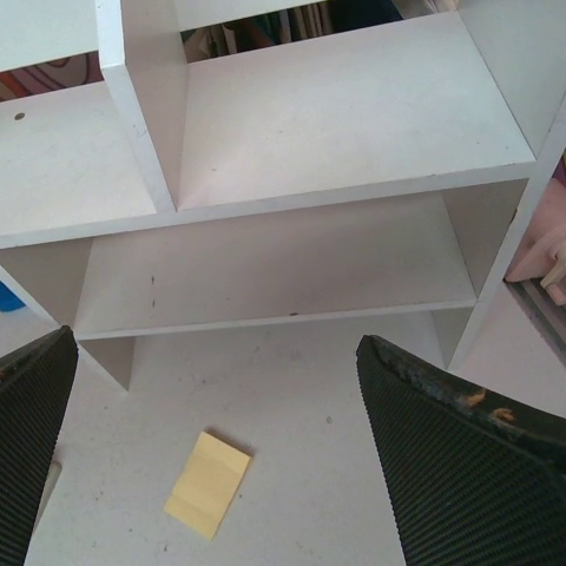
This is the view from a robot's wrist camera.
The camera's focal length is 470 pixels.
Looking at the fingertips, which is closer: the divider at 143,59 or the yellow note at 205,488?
The divider.

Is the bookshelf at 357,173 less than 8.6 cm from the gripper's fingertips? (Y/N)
N.

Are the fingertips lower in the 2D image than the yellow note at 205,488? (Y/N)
N.

